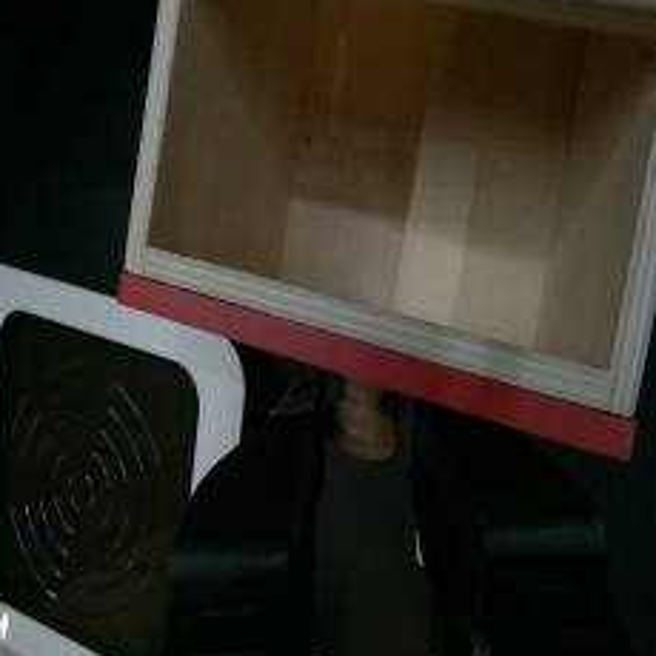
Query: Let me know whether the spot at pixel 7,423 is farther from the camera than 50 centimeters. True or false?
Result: false
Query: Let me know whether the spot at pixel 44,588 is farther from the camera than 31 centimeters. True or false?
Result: false
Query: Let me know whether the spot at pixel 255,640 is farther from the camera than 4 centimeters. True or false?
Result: true
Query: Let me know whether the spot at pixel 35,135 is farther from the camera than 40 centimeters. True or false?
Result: false
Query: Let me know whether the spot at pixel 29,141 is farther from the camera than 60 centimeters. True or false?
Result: false
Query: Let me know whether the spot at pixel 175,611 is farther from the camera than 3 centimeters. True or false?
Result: true
